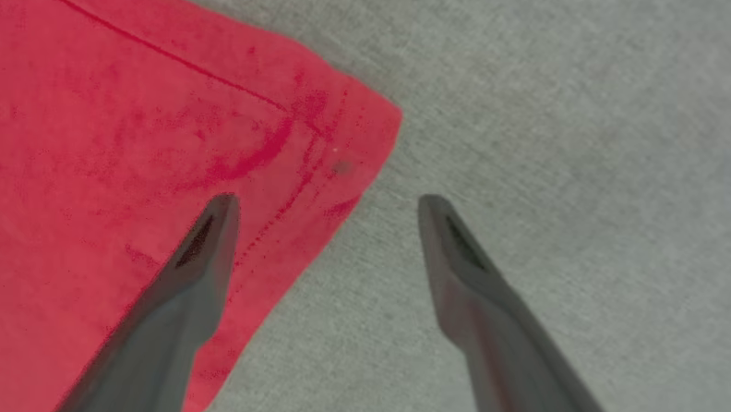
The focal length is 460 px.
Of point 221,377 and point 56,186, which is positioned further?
point 221,377

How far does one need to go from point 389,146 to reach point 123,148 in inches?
2.85

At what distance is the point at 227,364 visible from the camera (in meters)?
0.153

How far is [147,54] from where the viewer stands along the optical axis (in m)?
0.105

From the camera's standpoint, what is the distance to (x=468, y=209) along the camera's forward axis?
0.474 feet

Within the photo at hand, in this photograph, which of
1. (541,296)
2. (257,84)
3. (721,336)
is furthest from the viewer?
(721,336)

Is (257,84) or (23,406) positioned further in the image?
(23,406)

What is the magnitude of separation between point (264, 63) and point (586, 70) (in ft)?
0.299

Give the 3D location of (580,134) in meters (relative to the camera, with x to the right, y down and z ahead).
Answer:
(0.064, -0.022, 0.141)

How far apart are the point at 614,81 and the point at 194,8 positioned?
11.9 cm

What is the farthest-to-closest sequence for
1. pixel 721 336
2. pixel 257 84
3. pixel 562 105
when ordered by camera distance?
1. pixel 721 336
2. pixel 562 105
3. pixel 257 84

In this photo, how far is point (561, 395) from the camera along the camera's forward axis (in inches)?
2.61

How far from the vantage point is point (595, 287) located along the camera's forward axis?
0.169 meters

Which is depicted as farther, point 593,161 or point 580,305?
point 580,305

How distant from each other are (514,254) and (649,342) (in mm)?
79

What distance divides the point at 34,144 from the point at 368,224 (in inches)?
3.74

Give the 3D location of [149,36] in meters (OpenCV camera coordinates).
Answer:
(-0.052, -0.041, 0.103)

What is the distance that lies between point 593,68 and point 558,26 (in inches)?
0.69

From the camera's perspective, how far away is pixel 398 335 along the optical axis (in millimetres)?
161

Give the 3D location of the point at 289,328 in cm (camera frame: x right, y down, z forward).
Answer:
(-2.6, 4.1, 15.2)

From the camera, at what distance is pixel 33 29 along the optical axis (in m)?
0.098

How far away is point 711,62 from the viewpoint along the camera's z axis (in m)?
0.141

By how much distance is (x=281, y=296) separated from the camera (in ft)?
0.474
